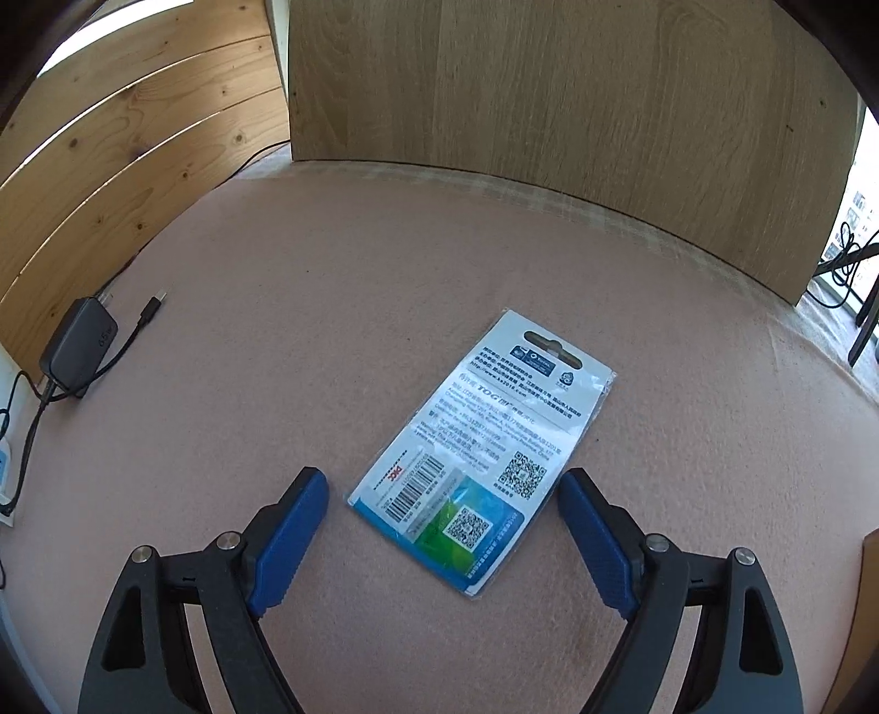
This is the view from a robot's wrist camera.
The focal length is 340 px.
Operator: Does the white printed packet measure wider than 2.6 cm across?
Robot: Yes
